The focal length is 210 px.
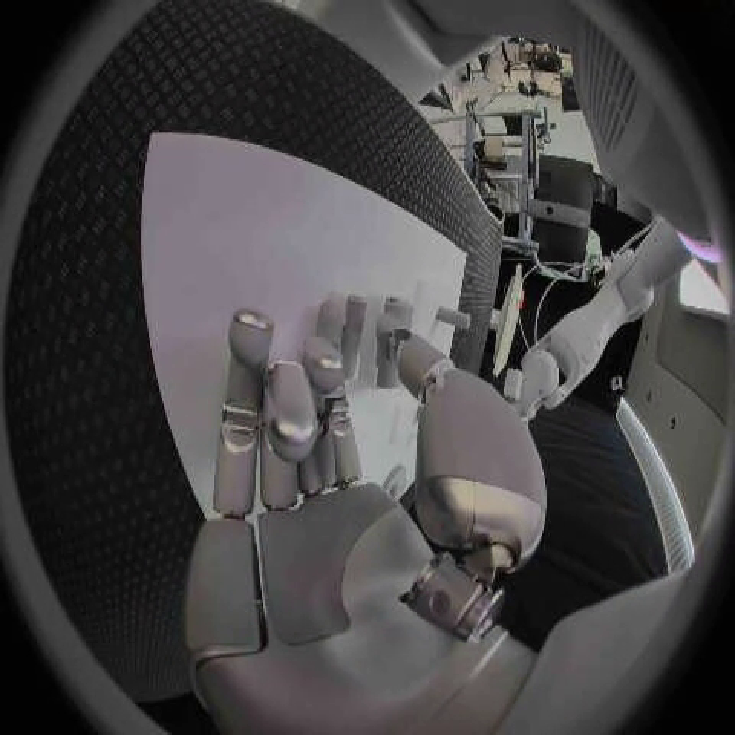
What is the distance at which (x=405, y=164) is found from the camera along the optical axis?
0.518 feet

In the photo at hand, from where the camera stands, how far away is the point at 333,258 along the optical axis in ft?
0.44

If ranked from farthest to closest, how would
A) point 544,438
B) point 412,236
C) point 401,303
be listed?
point 544,438
point 412,236
point 401,303

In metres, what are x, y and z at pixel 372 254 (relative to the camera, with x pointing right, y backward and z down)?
(0.009, -0.157, -0.072)

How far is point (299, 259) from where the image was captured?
117mm

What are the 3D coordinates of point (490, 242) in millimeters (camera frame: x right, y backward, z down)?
(317, -419, -245)

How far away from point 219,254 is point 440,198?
0.807ft

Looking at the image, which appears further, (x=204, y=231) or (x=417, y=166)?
(x=417, y=166)

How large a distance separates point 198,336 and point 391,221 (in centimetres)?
15.9

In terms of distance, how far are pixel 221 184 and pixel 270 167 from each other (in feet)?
0.09

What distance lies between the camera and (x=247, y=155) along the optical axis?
0.250ft

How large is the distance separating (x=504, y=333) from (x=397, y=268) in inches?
50.87

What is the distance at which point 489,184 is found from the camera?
0.89 meters

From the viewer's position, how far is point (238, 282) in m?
0.10

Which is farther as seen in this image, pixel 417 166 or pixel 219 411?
pixel 417 166

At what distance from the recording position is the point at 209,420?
10.2 centimetres

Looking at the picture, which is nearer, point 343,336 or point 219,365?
point 219,365

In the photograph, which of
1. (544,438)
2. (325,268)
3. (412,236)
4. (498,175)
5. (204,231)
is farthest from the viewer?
(544,438)

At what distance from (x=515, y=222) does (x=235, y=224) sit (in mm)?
2153

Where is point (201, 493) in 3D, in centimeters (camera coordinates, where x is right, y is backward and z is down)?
(-11.0, -10.6, 7.0)

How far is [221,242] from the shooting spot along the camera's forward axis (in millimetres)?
83

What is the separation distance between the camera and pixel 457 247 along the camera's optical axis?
0.891 ft

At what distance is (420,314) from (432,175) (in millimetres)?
135
